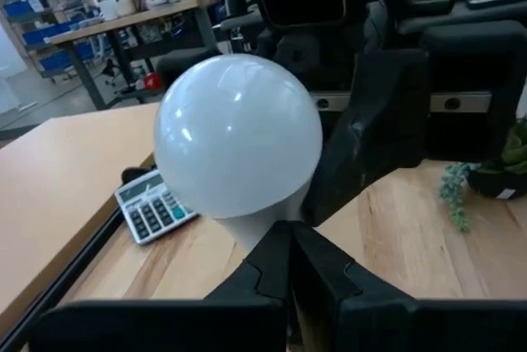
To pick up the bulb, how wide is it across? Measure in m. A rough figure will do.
0.06 m.
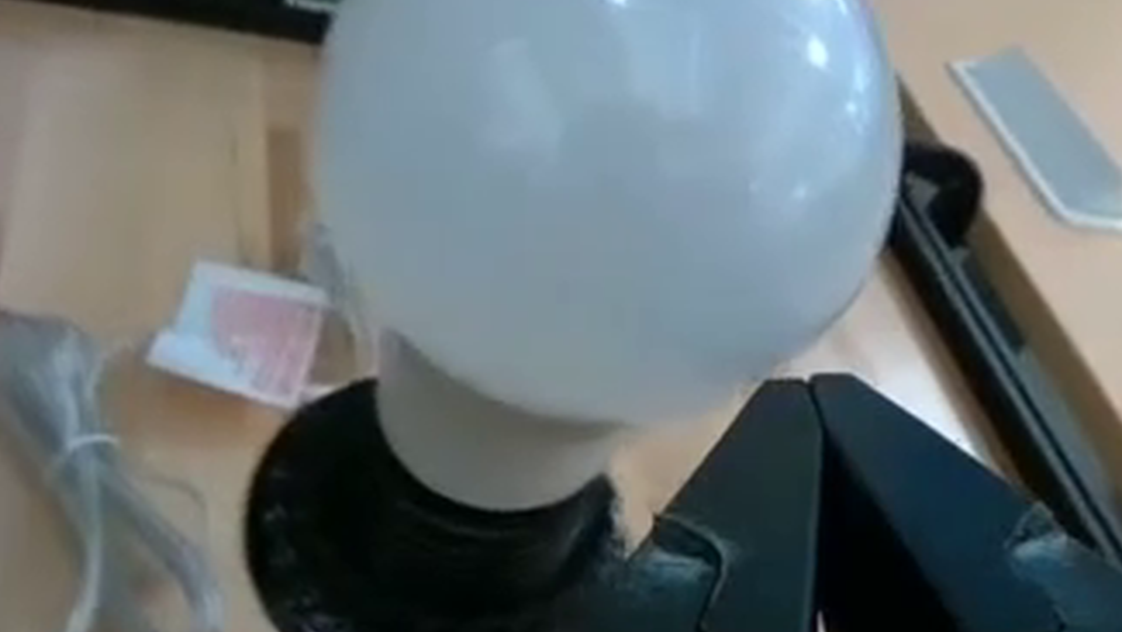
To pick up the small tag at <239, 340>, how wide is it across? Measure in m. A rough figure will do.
0.05 m.
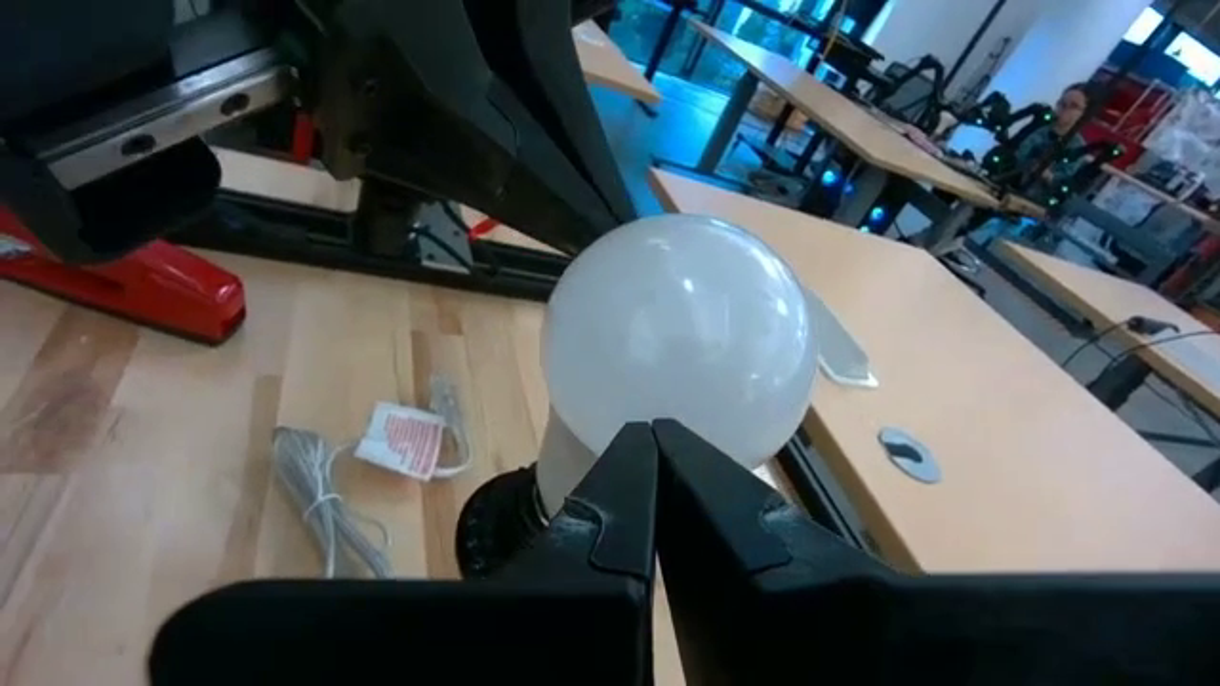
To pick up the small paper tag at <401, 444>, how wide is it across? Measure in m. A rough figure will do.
0.05 m.
